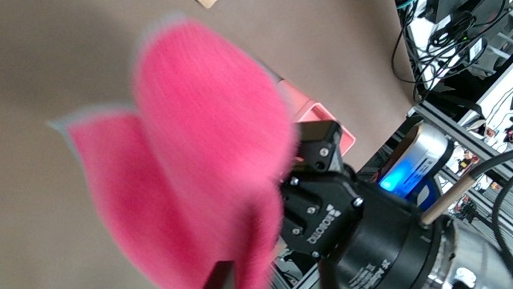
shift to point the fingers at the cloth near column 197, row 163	Left 4cm / up 5cm
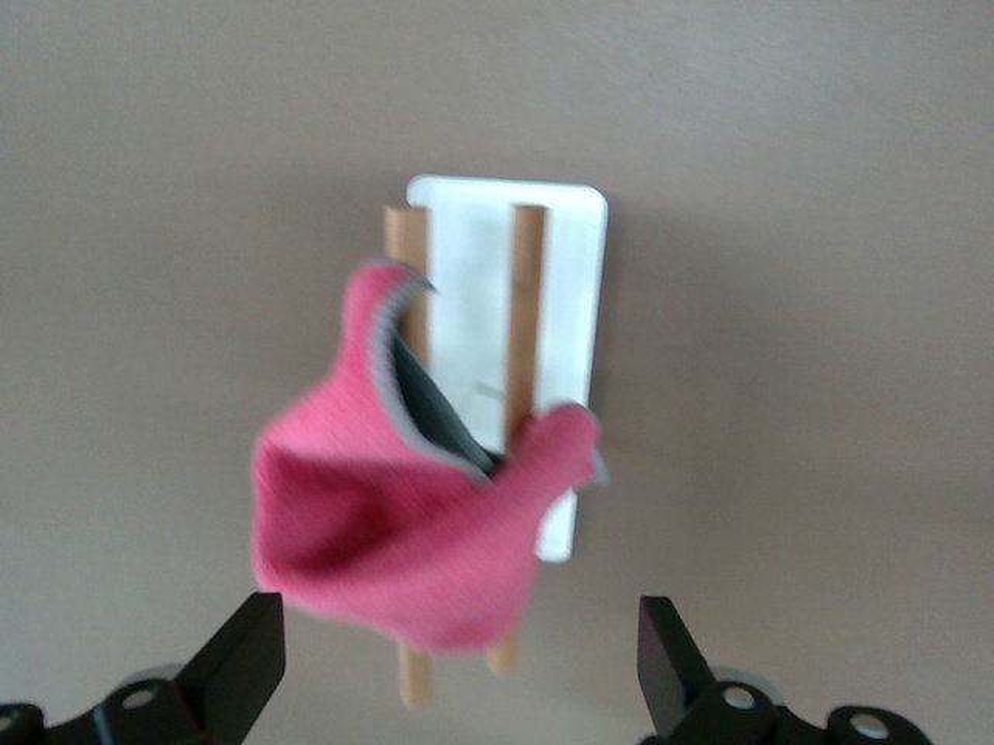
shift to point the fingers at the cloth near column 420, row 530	Left 2cm / up 1cm
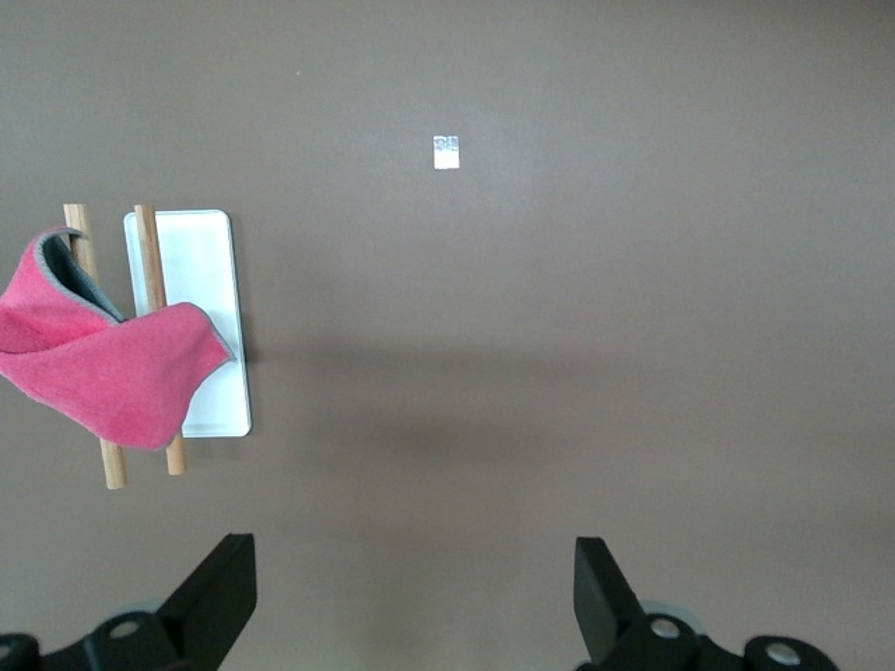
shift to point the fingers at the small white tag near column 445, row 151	Right 0cm / up 22cm
